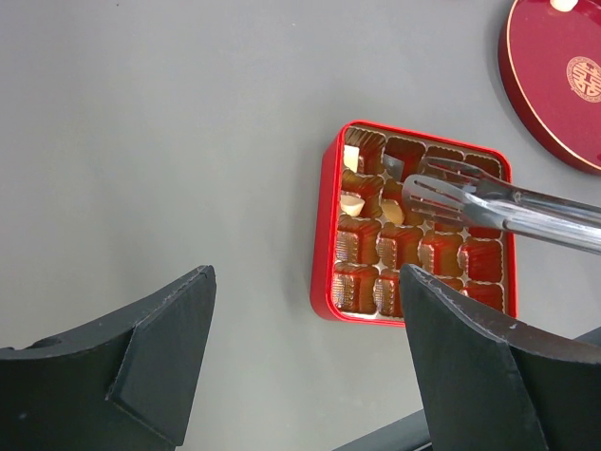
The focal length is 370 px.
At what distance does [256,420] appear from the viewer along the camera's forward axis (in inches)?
12.66

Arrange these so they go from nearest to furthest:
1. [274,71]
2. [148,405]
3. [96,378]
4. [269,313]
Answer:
1. [96,378]
2. [148,405]
3. [269,313]
4. [274,71]

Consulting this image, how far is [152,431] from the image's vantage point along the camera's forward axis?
0.091 metres

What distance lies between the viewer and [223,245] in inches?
13.64

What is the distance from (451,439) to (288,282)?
0.865 ft

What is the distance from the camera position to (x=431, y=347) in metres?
0.108

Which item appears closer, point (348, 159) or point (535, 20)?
point (348, 159)

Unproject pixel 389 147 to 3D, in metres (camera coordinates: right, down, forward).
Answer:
(0.089, -0.078, 0.369)

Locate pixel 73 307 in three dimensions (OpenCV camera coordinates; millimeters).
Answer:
(-189, 68, 307)

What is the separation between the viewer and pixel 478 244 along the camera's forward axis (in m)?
0.373

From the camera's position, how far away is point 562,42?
510 mm

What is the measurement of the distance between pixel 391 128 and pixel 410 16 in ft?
0.683

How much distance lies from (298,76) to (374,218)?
181 millimetres

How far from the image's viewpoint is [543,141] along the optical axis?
0.457 m

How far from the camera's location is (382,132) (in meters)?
0.354

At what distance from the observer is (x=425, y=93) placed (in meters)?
0.439

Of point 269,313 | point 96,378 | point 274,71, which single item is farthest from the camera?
point 274,71

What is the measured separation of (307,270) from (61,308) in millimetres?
213

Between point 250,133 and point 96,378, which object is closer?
point 96,378

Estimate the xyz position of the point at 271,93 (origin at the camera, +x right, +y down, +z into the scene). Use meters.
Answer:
(-0.031, -0.139, 0.392)

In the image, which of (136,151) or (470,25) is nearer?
(136,151)

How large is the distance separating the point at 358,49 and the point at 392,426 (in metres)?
0.406

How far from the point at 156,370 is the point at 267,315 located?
0.253 m
